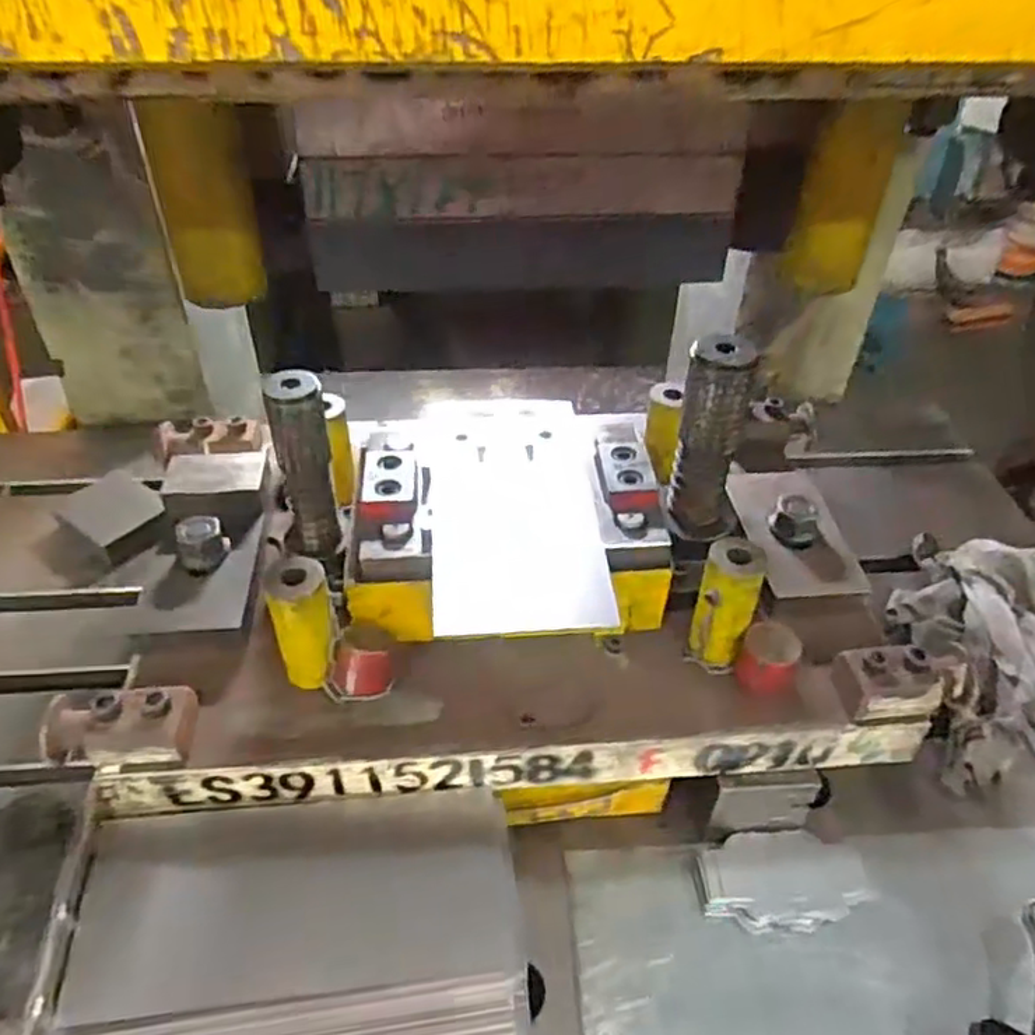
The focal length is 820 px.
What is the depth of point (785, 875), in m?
0.600
